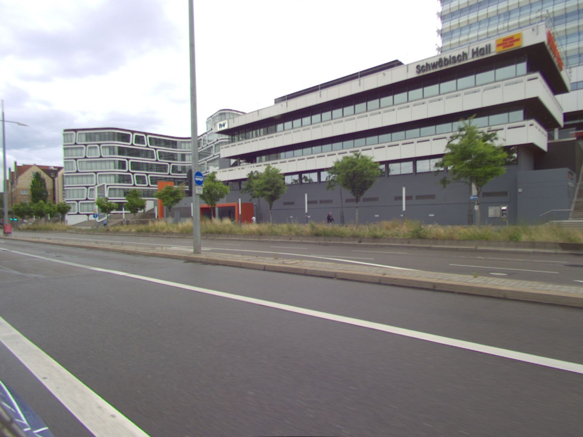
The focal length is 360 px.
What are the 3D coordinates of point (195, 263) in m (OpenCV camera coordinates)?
(-3.57, 1.64, 13.66)

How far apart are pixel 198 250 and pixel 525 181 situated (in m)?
29.8

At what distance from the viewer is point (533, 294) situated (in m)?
6.46

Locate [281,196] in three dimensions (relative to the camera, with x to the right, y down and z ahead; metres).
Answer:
(-0.86, -1.88, 32.00)

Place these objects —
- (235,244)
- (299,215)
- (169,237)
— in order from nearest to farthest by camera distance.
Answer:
(235,244), (169,237), (299,215)

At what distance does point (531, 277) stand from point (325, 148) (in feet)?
153

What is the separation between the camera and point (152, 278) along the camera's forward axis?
36.3 ft

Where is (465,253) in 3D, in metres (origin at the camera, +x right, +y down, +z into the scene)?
(8.44, 1.66, 17.39)

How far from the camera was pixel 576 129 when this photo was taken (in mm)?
52719

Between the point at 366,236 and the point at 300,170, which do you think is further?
the point at 300,170

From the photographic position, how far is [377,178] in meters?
25.6

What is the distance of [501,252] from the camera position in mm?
16615

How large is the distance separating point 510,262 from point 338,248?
10.8 meters

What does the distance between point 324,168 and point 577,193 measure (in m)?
27.9

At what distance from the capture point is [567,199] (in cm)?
3115

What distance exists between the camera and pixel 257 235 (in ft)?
97.2

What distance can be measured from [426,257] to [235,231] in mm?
22558

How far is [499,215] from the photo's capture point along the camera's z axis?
35968 millimetres

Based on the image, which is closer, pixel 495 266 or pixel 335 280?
pixel 335 280

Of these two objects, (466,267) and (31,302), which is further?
(466,267)

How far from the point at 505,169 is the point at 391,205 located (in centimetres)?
2407

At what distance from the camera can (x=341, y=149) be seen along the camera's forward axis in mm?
56734

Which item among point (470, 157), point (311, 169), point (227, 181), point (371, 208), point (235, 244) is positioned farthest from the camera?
point (227, 181)
